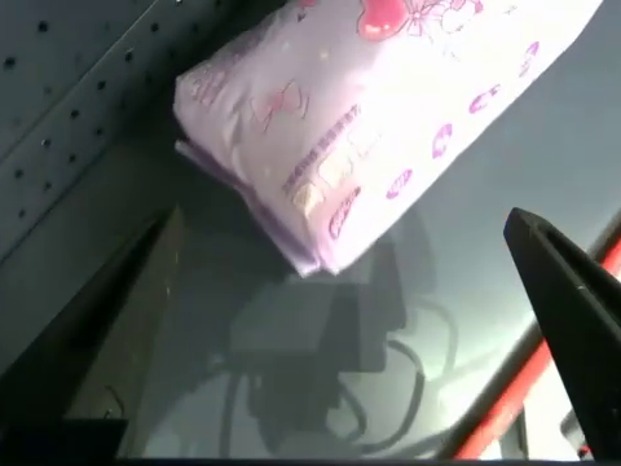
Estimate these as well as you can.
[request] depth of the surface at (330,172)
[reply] It's roughly 0.168 metres from the lens.
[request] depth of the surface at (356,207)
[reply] It's roughly 0.175 metres from the lens.
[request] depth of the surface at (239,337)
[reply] It's roughly 0.259 metres from the lens.
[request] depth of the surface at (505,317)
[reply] It's roughly 0.237 metres from the lens.
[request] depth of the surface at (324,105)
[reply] It's roughly 0.168 metres from the lens.
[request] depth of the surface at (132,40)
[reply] It's roughly 0.276 metres from the lens.
